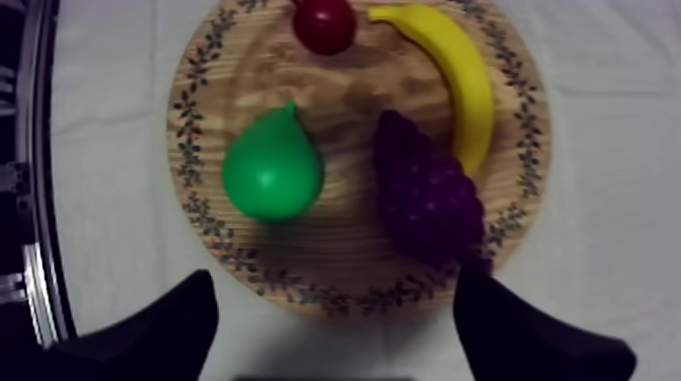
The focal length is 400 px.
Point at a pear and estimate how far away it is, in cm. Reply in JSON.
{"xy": [271, 170], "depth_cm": 23.1}
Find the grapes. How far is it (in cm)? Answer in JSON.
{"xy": [426, 198], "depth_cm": 24.4}
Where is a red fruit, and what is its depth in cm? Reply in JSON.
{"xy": [324, 26], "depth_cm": 25.9}
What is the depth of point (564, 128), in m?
0.297
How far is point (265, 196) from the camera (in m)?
0.233
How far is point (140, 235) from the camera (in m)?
0.288
